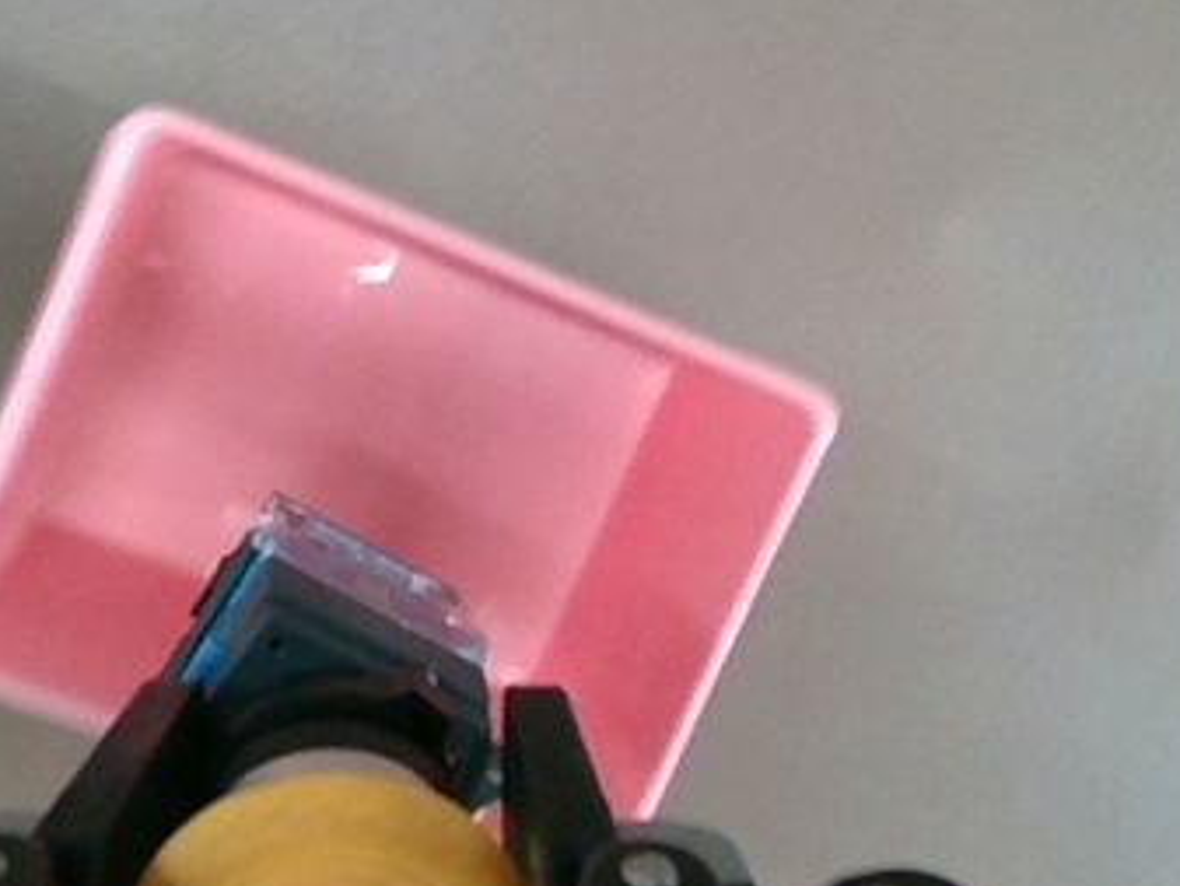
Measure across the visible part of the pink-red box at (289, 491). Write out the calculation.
Physical span ≈ 14.2 cm
Edge pixels: (13, 377), (718, 668)
Span in the image = sqrt((718 - 13)^2 + (668 - 377)^2) = 763 px
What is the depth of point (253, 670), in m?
0.16
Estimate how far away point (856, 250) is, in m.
0.33
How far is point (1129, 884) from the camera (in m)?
0.36
